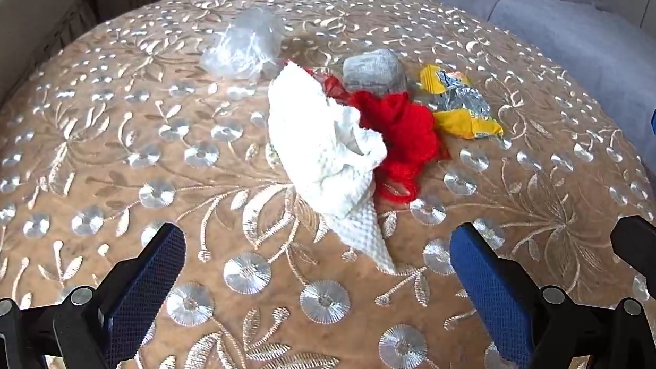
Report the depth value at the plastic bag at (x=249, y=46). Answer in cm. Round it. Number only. 26
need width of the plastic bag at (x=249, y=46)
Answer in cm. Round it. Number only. 5
